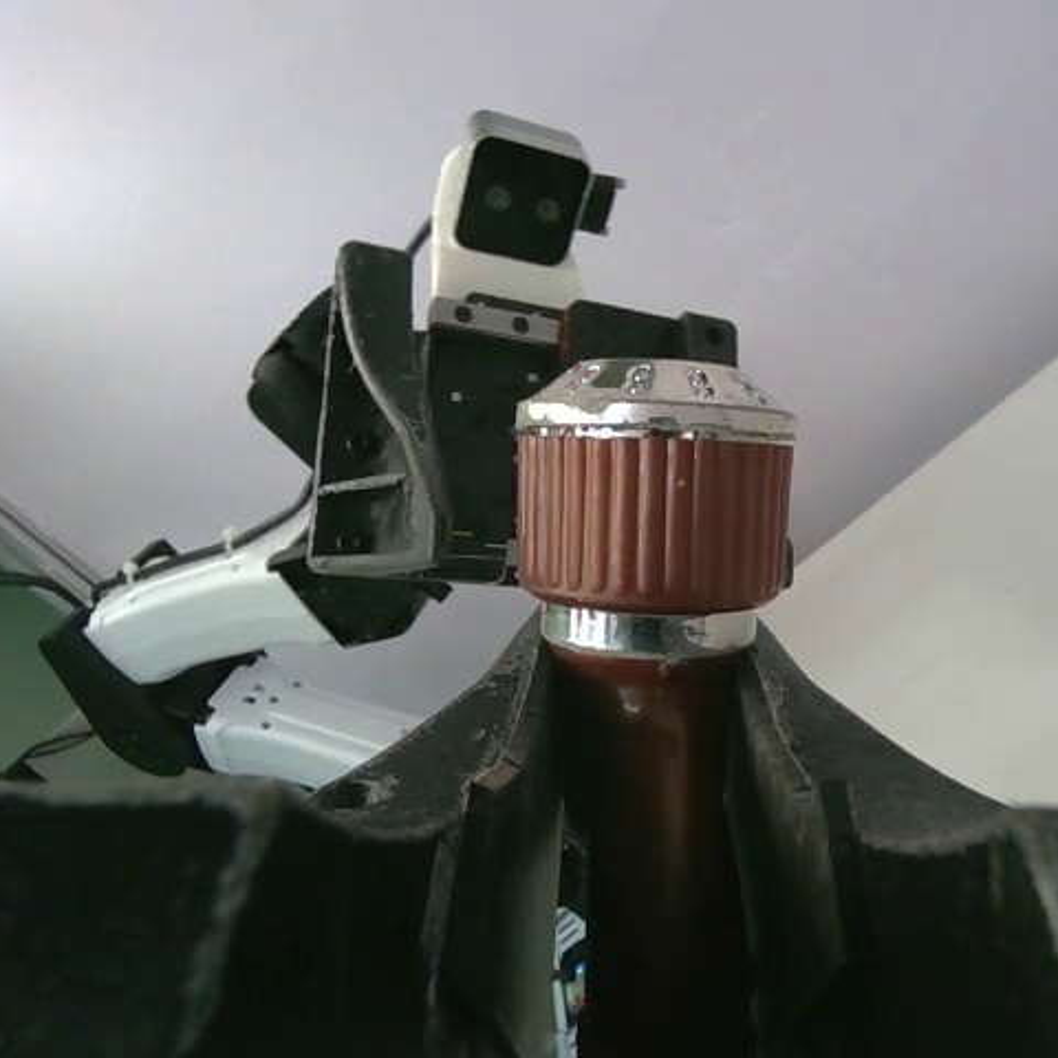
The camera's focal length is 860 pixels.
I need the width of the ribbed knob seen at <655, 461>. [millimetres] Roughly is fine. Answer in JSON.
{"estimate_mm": 37}
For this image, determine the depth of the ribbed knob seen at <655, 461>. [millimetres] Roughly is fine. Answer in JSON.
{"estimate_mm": 108}
